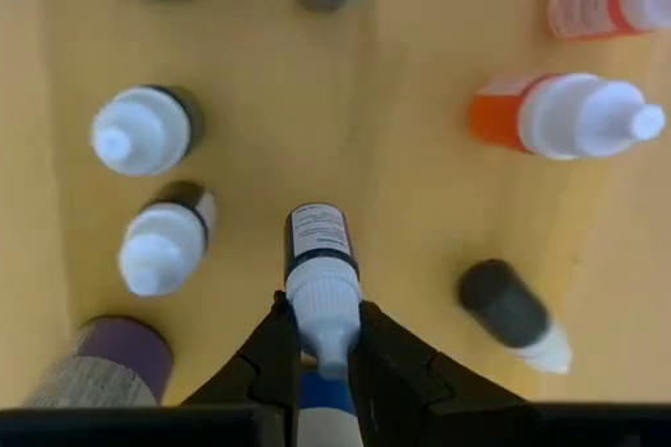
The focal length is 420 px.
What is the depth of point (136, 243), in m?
0.088
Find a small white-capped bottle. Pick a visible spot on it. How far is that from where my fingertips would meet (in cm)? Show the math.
Where the fingertips would meet: pixel (317, 312), depth ≈ 11.0 cm
Small white-capped bottle: pixel (149, 123), depth ≈ 8.0 cm
Forward = object depth - fingertip depth = 8.0 - 11.0 = -3.0 cm
Right of the fingertips ≈ -3.5 cm
Down from the fingertips ≈ -4.1 cm
Distance = √(forward² + right² + down²) = √((-3.0)² + (-3.5)² + (-4.1)²) = 6.2 cm
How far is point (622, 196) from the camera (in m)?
0.132
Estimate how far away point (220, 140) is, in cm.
12.0
